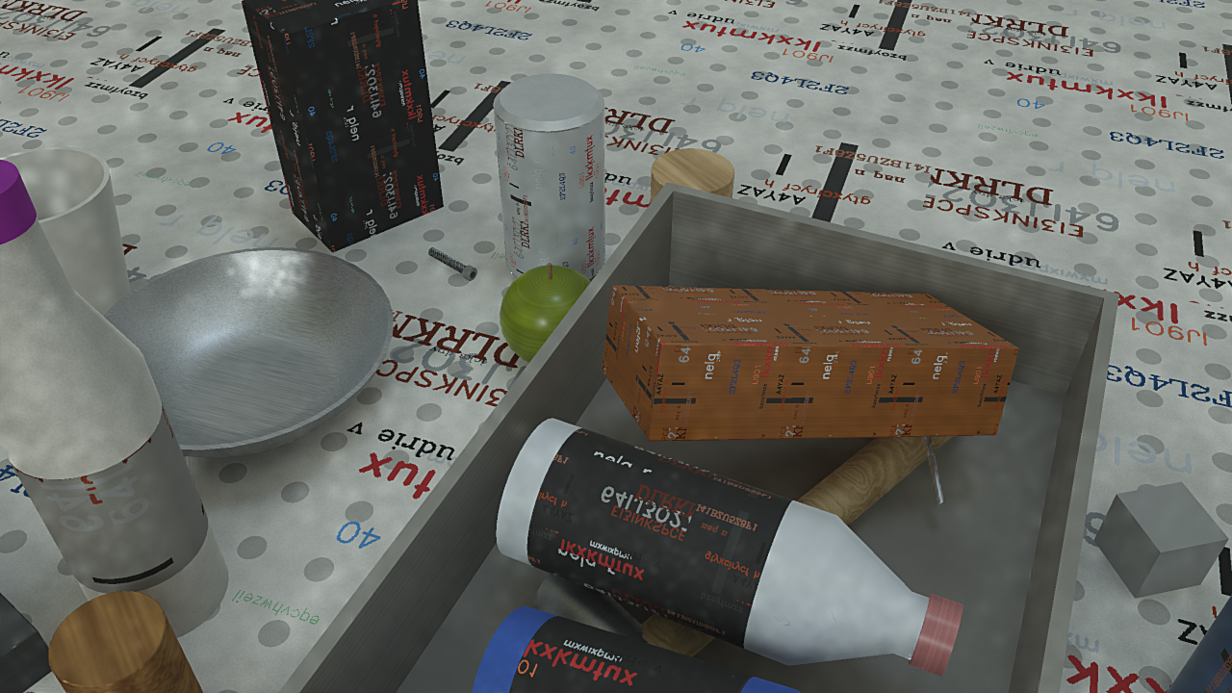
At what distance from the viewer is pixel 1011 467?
563 mm

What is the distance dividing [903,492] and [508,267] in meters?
0.290

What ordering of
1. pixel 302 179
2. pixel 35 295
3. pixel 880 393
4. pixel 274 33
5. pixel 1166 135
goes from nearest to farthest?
1. pixel 35 295
2. pixel 880 393
3. pixel 274 33
4. pixel 302 179
5. pixel 1166 135

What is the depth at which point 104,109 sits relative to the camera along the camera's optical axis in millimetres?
854

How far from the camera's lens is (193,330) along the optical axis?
0.628 metres

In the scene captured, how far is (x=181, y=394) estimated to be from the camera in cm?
60.1

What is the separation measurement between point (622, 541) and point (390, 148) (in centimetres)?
36.9

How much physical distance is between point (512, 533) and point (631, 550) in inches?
2.15

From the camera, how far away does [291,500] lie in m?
0.548

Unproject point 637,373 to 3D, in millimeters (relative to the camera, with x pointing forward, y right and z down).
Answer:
(484, 10, 13)

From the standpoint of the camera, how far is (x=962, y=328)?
0.523 m

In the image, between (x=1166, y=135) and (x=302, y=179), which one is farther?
(x=1166, y=135)

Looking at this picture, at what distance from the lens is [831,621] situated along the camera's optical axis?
1.351 ft

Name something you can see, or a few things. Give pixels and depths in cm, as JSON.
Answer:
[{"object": "can", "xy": [551, 172], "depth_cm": 61.8}, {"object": "bowl", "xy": [256, 345], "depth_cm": 63.3}]

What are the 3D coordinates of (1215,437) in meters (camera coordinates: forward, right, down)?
(0.584, 0.333, 0.051)

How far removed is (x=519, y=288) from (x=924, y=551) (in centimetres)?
26.0

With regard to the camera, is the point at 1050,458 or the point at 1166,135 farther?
the point at 1166,135

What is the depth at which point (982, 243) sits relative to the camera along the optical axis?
720 millimetres
